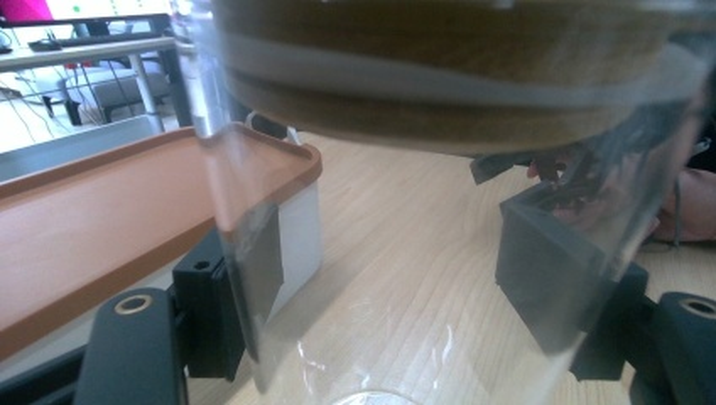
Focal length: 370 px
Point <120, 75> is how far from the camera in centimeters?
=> 239.5 cm.
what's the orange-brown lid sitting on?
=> a whitish container
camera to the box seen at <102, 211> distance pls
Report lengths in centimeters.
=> 23.4 cm.
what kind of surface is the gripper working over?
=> a light wood-grain tabletop
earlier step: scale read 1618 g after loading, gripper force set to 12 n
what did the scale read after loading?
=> 1618 g
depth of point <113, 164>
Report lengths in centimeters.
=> 30.6 cm.
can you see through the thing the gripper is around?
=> yes, it's clear and you can see the table through it.
